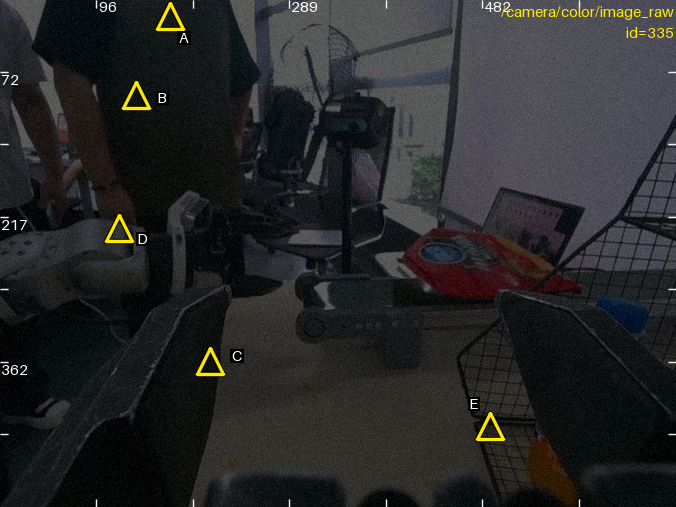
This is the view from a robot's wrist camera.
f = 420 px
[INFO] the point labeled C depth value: 9 centimeters
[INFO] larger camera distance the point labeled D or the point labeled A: the point labeled A
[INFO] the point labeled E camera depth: 37 centimeters
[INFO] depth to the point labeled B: 93 centimeters
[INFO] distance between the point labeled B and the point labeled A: 19 centimeters
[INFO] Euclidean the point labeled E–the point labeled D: 37 centimeters
